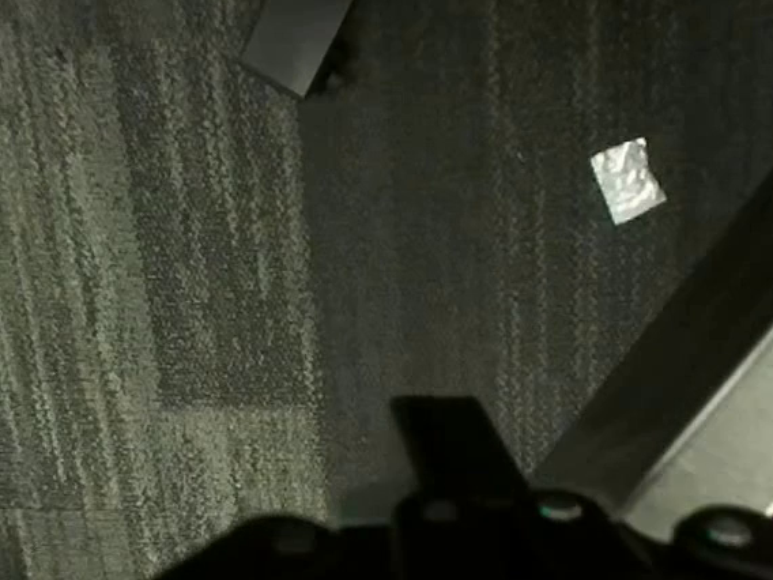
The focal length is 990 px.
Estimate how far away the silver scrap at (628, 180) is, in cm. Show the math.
Real span ≈ 6.3 cm
Edge pixels: (615, 146), (642, 214)
Span in the image = √((642 − 615)² + (214 − 146)²) = 73 px
Distance from the camera = focal length × real span / span in the image = 990 × 6.3 / 73 = 85.4 cm
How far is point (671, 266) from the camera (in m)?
0.869
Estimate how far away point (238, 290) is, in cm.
98.2
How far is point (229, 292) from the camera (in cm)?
98.6
